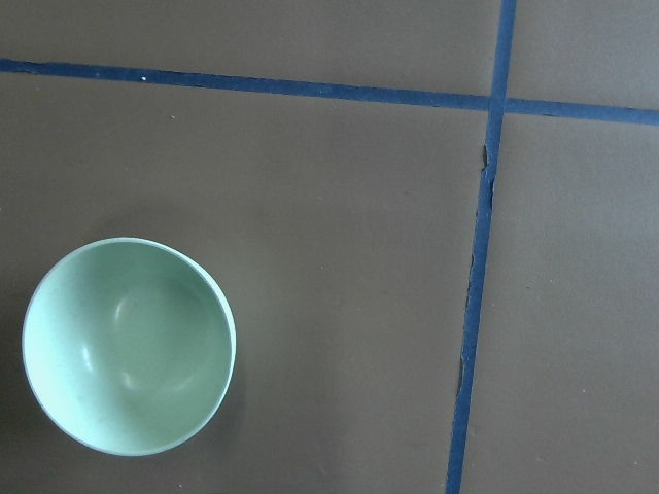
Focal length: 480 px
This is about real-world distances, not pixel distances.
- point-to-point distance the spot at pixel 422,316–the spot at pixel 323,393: 91mm.
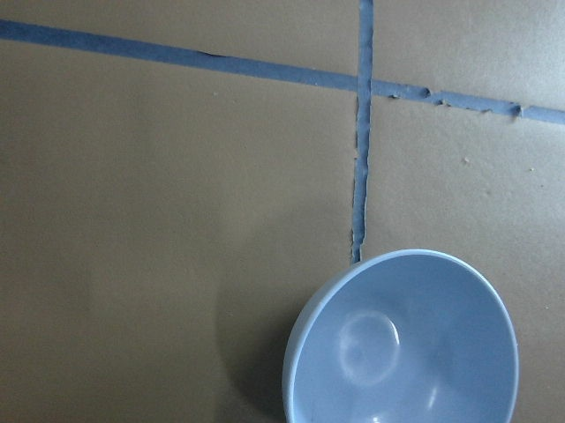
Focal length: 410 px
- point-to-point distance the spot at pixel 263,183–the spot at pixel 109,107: 94mm.
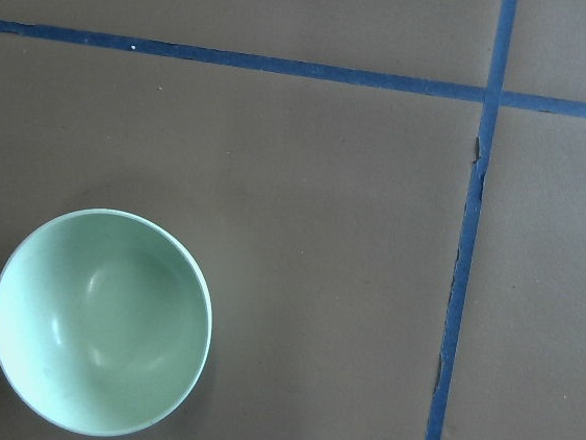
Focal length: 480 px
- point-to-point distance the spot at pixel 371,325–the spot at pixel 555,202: 149mm.
